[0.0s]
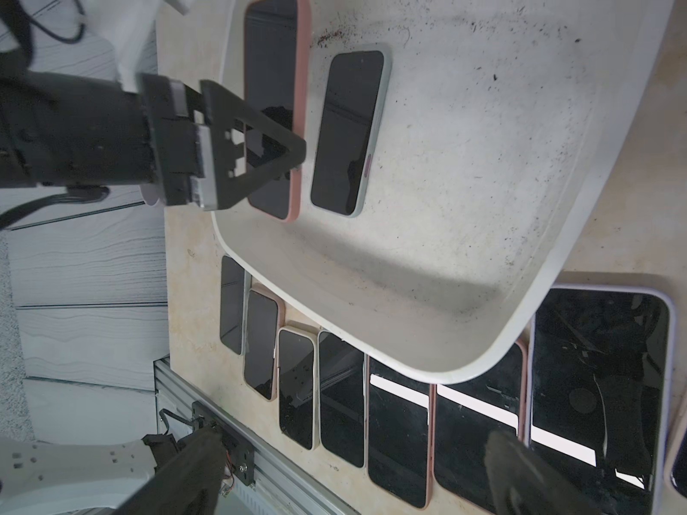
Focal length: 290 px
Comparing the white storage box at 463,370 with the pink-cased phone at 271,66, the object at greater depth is the pink-cased phone.
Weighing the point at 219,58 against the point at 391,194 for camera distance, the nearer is the point at 391,194.
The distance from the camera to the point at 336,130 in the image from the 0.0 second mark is 12.4 inches.
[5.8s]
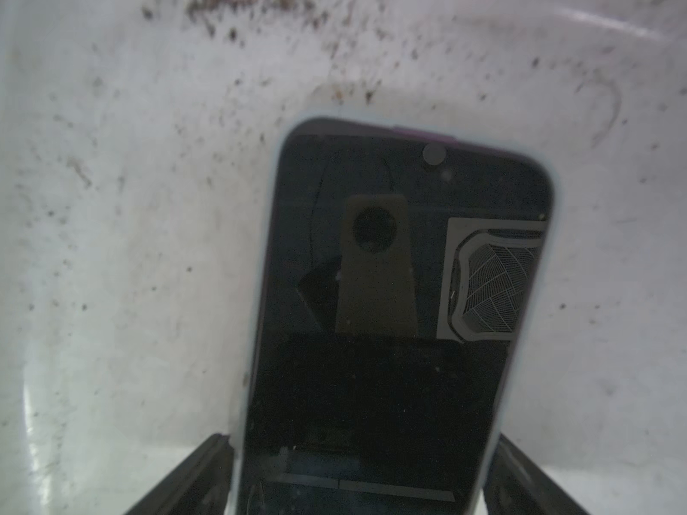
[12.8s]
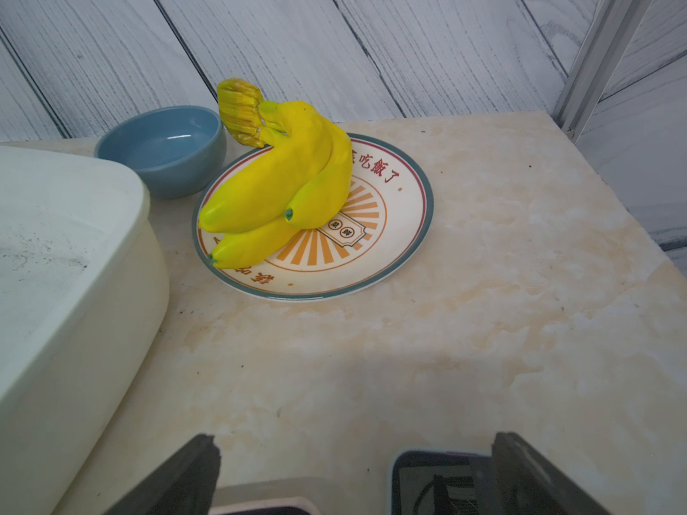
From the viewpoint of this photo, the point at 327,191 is 8.4 inches away.
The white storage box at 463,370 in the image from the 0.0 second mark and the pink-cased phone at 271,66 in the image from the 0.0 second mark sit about 9.6 inches from each other.
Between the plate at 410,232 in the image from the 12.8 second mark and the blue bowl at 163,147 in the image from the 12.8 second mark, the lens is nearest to the plate.
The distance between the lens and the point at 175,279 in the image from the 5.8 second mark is 3.5 inches.
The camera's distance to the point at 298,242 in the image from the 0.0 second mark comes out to 14.4 inches.
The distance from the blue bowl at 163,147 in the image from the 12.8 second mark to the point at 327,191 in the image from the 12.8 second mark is 9.2 inches.
